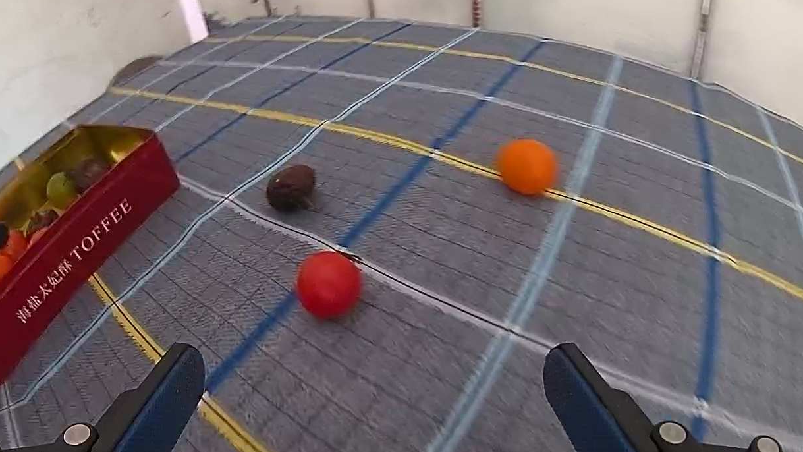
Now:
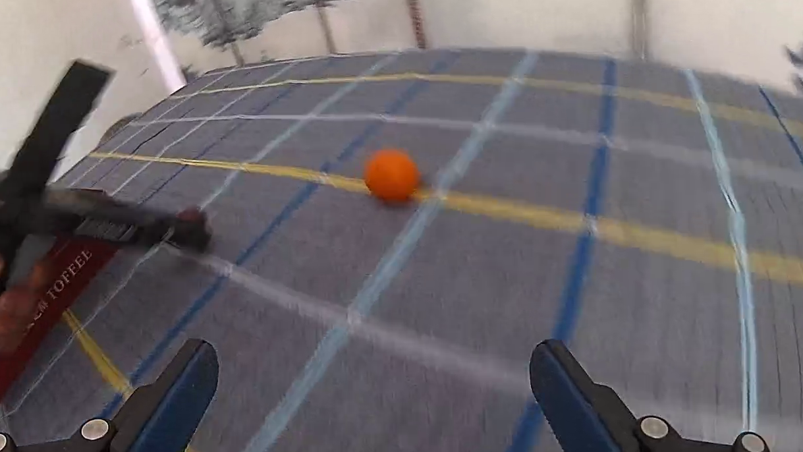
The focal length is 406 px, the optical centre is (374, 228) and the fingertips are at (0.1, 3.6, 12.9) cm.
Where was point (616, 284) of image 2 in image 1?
[739, 317]
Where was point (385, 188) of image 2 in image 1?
[525, 180]
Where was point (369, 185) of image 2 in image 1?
[501, 173]
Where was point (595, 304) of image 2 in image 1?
[726, 335]
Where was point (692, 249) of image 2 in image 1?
[786, 287]
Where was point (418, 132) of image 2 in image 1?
[528, 121]
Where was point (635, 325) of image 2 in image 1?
[756, 356]
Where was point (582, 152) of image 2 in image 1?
[691, 174]
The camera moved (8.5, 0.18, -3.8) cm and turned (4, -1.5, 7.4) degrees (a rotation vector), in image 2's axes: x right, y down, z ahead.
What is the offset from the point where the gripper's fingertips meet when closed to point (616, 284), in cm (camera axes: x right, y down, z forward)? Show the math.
In image 1: (739, 317)
Lens distortion: too large to triangulate
Estimated depth ≈ 18.1 cm
Right of the camera ≈ 12.5 cm
Down from the camera ≈ 2.9 cm
Offset = (right, down, depth) - fingertips = (12.5, 2.9, 18.1) - (0.1, 3.6, 12.9) = (12.4, -0.7, 5.2) cm
Would the fingertips close on that exact spot? no
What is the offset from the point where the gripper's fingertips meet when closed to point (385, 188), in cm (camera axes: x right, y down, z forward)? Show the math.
In image 1: (525, 180)
Lens distortion: small
Without the rotation = (525, 180) rotated by (-4, 1.5, -7.4) degrees = (530, 188)
Shift in x = 530 - 385 = 145 px
Pixels from centre = 530 - 374 = 156 px
Depth = (focal length * move right - pixels from centre * move ahead) / shift = (406 * 8.5 - 156 * (-3.8)) / 145 = (3451 - (-592.8)) / 145 = 4043.8 / 145 = 27.9 cm
Right of the camera = (x - centre x) * depth / focal length = (385 - 374) * 27.9 / 406 = 0.8 cm
Down from the camera = (y - centre y) * depth / focal length = (188 - 228) * 27.9 / 406 = -2.7 cm
Offset = (right, down, depth) - fingertips = (0.8, -2.7, 27.9) - (0.1, 3.6, 12.9) = (0.7, -6.3, 15.0) cm
Would the fingertips close on that exact spot? no
